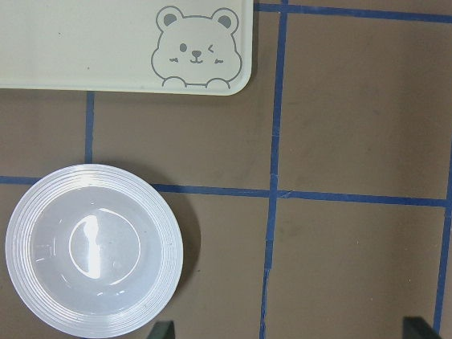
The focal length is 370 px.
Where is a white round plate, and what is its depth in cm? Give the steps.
Pixel: (93, 240)
Opposite edges: (6, 251), (182, 251)
Apparent span = 182 - 6 = 176 px
Physical span ≈ 22.2 cm
Depth = focal length * physical span / apparent span = 370 * 22.2 / 176 = 46.7 cm
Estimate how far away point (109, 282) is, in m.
0.498
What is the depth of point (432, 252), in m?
0.505
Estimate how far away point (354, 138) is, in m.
0.492
